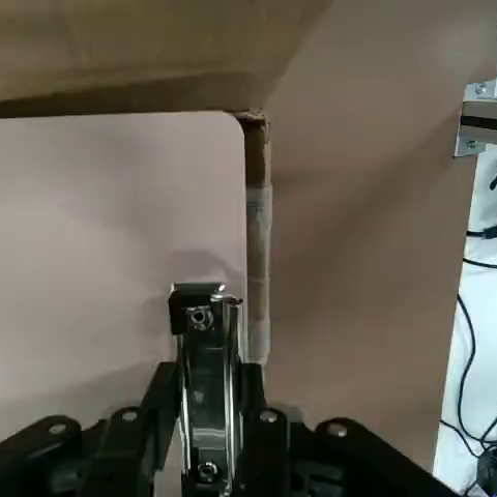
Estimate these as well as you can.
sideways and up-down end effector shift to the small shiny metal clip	0.001 metres left, 0.033 metres up
